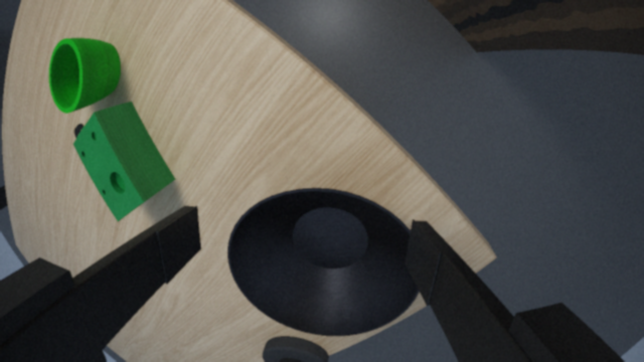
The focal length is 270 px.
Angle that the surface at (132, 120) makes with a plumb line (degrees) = 0
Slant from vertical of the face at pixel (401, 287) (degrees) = 34
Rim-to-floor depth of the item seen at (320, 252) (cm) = 5
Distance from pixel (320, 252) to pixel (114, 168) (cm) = 20
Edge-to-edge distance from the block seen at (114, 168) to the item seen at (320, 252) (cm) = 8
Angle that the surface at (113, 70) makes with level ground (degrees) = 78
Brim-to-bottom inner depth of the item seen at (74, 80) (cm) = 5
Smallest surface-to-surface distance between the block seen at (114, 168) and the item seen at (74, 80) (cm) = 2
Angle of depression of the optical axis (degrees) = 65
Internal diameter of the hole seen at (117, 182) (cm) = 2
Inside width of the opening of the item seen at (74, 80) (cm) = 6
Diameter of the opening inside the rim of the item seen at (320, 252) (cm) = 14
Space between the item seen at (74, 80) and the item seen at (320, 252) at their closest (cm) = 18
